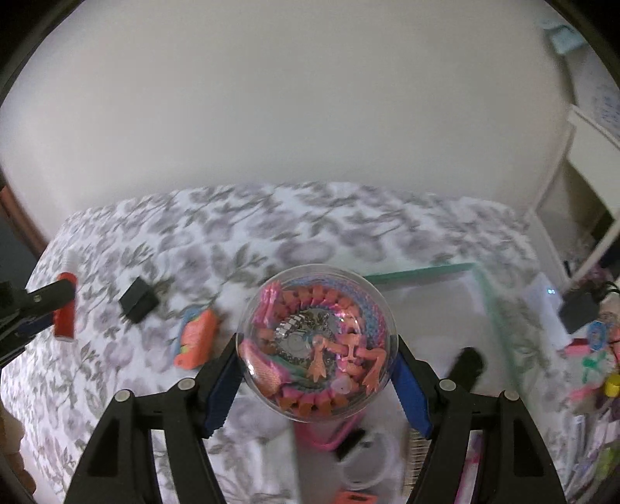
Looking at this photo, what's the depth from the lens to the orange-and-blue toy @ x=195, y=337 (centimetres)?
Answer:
That's 22.7 cm.
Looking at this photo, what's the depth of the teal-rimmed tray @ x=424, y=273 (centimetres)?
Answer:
That's 25.6 cm.
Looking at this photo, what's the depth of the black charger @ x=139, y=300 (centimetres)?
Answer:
That's 24.8 cm.
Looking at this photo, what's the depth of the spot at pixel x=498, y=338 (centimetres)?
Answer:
That's 20.7 cm.
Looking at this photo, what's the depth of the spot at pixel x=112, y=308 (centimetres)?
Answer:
That's 27.3 cm.
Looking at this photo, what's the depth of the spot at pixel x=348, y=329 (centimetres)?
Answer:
That's 9.9 cm.
